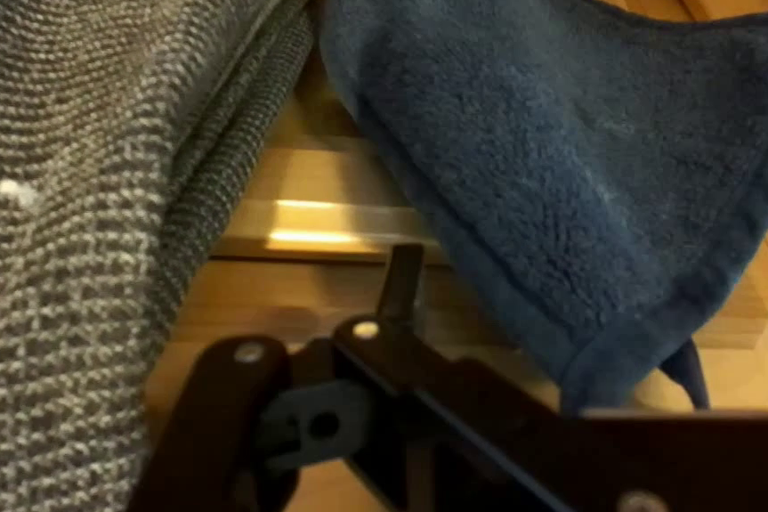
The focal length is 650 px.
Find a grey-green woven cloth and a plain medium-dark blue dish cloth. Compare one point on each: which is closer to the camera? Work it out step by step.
Grey-green woven cloth: pixel (85, 204), depth: about 13.1 cm
Plain medium-dark blue dish cloth: pixel (568, 160), depth: about 18.9 cm
Comparison: 13.1 < 18.9
Answer: grey-green woven cloth
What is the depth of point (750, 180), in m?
0.196
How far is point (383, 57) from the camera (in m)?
0.226
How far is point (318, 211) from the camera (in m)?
0.218
